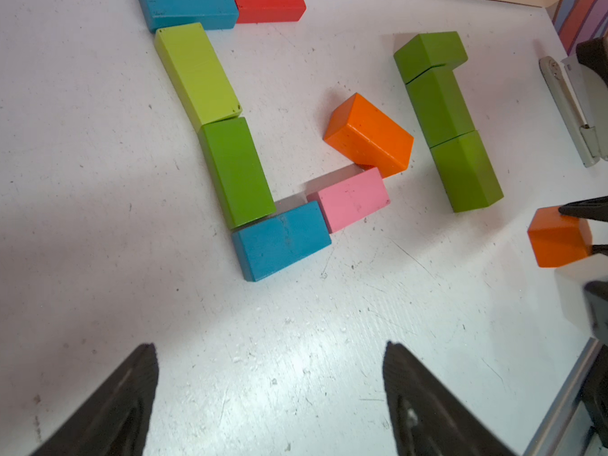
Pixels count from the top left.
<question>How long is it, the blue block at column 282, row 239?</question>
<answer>about 6.1 centimetres</answer>
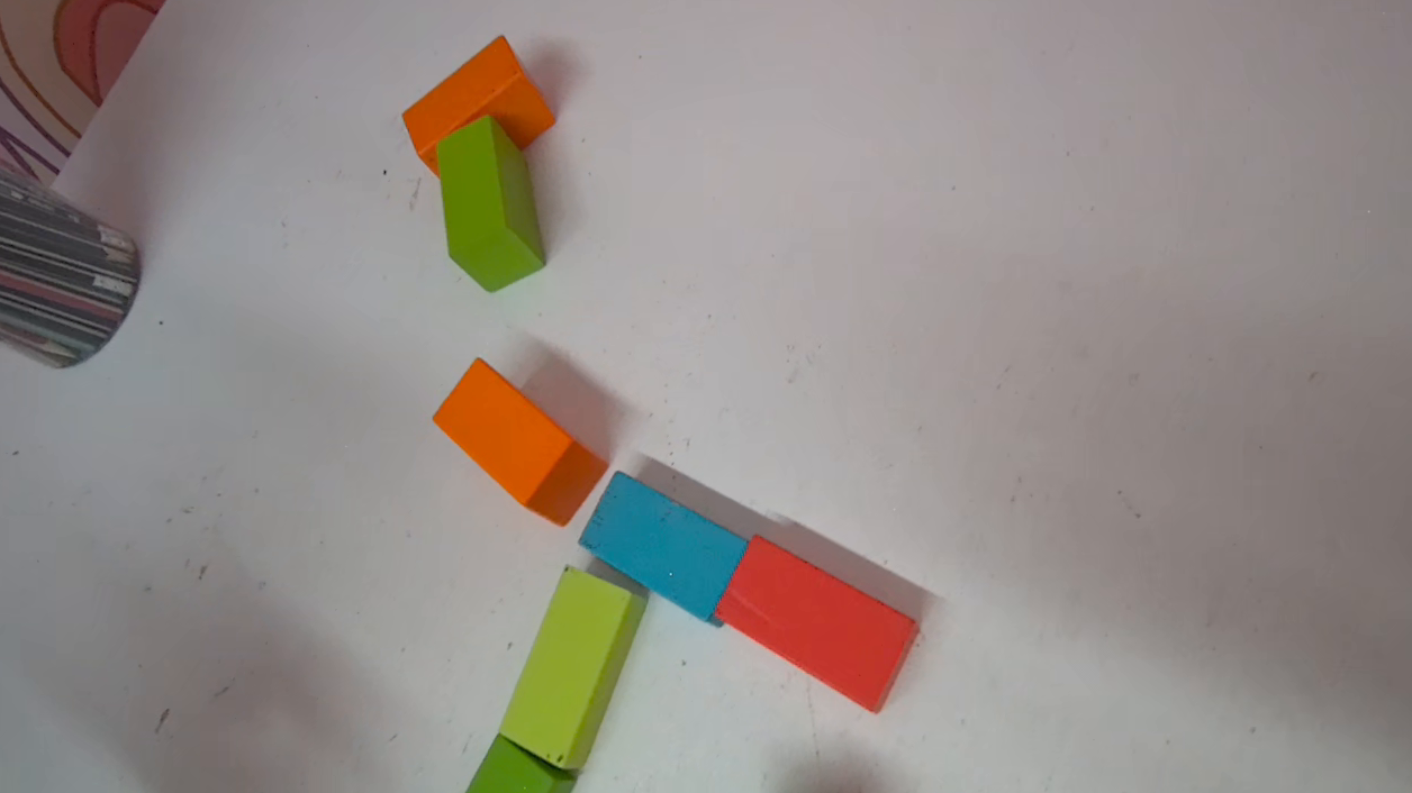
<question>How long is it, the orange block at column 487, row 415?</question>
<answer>about 6.5 centimetres</answer>
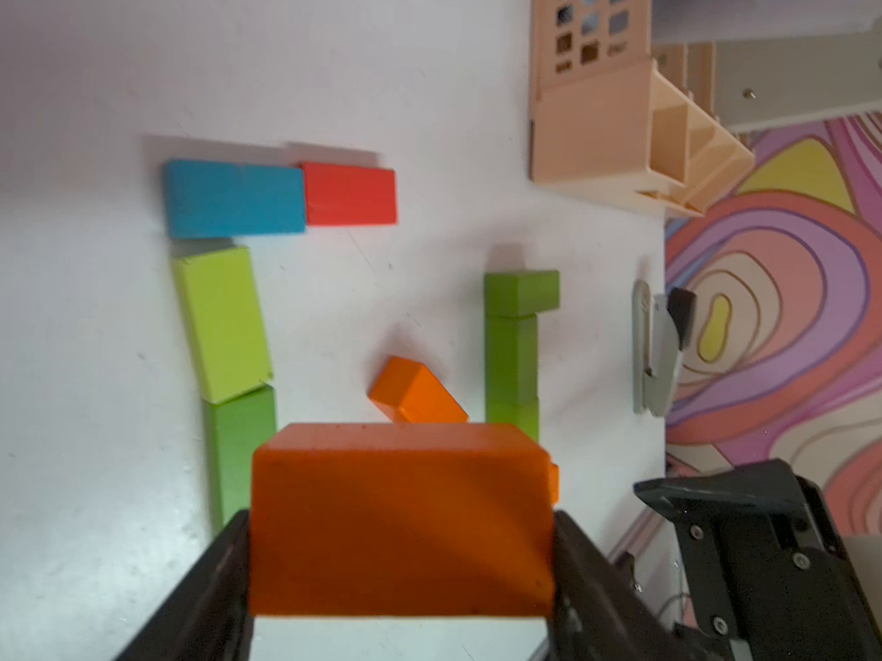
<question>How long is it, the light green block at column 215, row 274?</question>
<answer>about 6.1 centimetres</answer>
